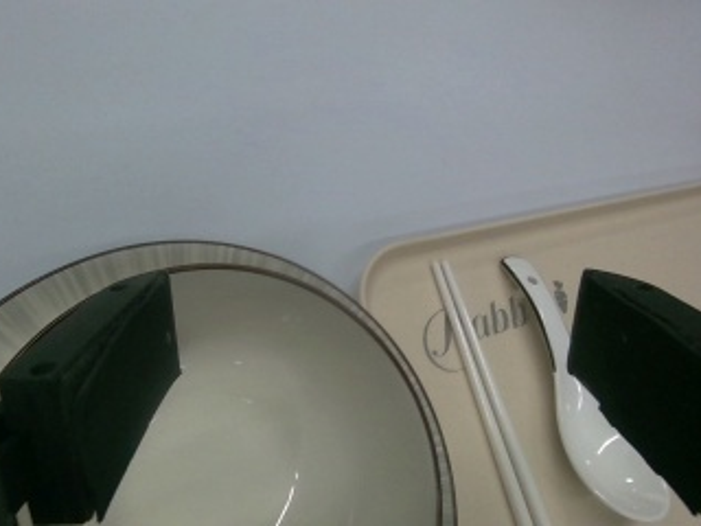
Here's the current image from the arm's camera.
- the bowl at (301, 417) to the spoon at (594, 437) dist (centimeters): 15
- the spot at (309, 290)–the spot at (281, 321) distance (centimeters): 2
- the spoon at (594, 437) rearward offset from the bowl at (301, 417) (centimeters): 6
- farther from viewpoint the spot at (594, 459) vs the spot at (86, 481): spot at (594, 459)
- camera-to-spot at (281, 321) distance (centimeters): 15
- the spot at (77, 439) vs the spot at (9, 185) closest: spot at (77, 439)
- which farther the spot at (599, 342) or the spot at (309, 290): spot at (309, 290)
